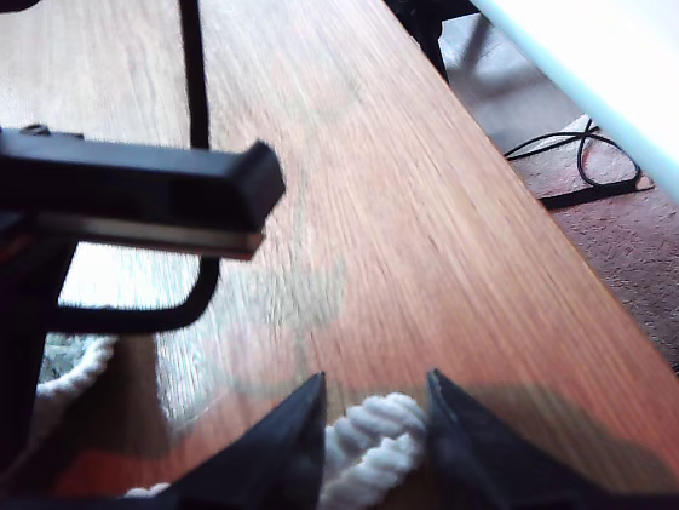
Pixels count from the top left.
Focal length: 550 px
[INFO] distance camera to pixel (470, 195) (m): 0.153
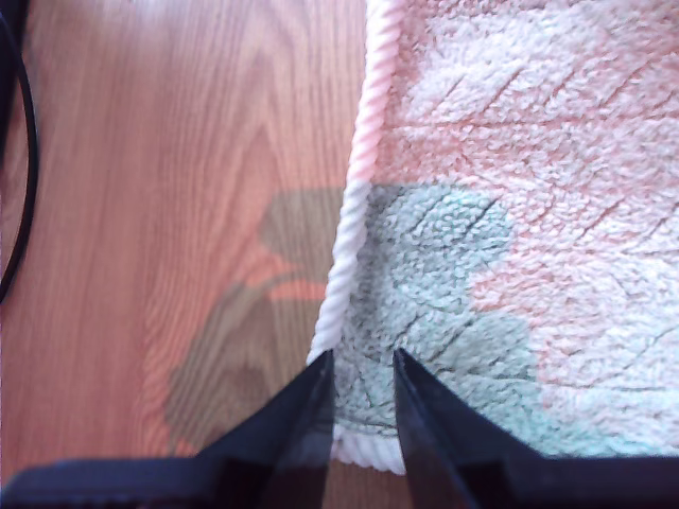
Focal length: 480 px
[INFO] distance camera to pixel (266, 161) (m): 0.207
